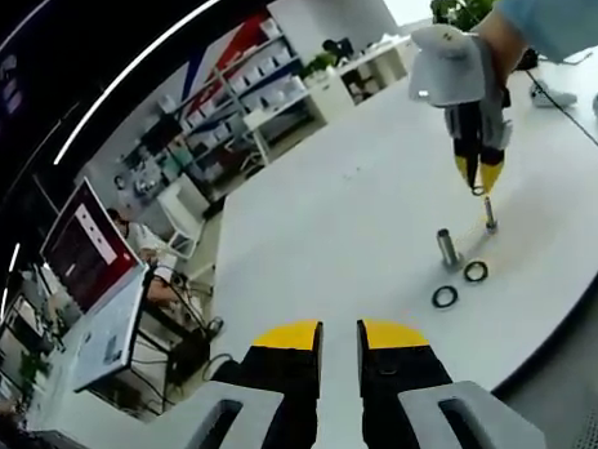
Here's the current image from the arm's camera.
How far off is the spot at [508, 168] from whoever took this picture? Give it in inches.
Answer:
The spot at [508, 168] has a depth from the camera of 14.7 inches.
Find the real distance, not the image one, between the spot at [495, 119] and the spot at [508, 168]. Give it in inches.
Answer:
Going straight from the spot at [495, 119] to the spot at [508, 168] covers 9.5 inches.
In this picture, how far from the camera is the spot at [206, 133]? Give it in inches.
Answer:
In this image, the depth of the spot at [206, 133] is roughly 200.0 inches.
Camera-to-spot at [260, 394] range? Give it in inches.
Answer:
The estimated depth of the spot at [260, 394] from the camera is 2.5 inches.
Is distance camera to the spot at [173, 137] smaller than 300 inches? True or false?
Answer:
True
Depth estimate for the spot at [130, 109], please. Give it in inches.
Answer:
Seen from the camera, the spot at [130, 109] lies at a depth of 178.6 inches.
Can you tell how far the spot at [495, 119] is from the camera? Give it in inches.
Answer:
The spot at [495, 119] lies at roughly 8.1 inches from the camera.
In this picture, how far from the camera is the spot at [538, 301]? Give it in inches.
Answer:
Relative to the camera, the spot at [538, 301] sits at a depth of 8.4 inches.
